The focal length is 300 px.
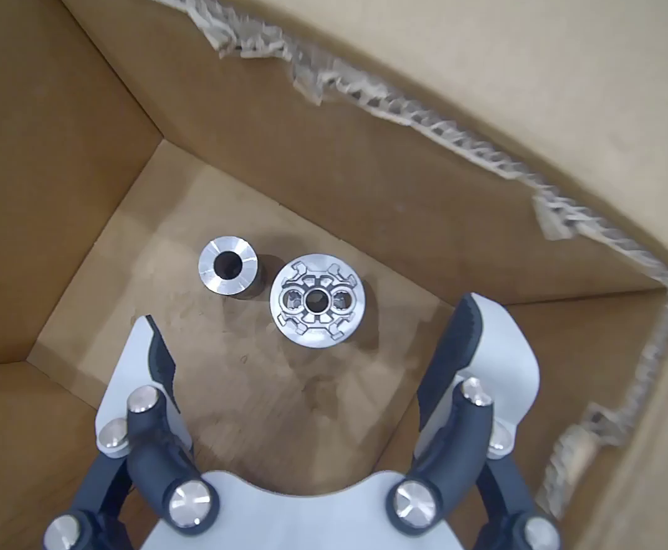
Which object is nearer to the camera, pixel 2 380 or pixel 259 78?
pixel 259 78

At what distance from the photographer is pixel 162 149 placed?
248mm

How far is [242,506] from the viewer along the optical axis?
0.06m

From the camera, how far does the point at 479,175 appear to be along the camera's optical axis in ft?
0.35

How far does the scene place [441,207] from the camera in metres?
0.14

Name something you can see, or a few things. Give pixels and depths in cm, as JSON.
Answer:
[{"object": "box", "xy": [363, 50], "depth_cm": 9.9}, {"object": "small bushing", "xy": [228, 267], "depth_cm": 20.2}, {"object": "round slotted disc", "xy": [317, 300], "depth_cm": 19.5}]

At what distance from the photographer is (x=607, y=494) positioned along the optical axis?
0.300ft

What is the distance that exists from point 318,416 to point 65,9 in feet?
0.96

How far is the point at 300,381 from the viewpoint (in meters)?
0.23

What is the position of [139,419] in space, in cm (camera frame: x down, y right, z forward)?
(3.8, -5.0, 7.3)

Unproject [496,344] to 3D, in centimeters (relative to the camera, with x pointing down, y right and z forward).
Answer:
(1.9, 4.4, 8.2)

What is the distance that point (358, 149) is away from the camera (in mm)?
130

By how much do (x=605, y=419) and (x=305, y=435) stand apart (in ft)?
0.62

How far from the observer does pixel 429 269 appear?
0.21m

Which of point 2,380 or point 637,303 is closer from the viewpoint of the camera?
point 637,303

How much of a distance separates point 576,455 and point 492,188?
0.10 m

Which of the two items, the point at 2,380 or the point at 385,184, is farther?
the point at 2,380

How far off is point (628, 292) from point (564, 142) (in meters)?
0.07
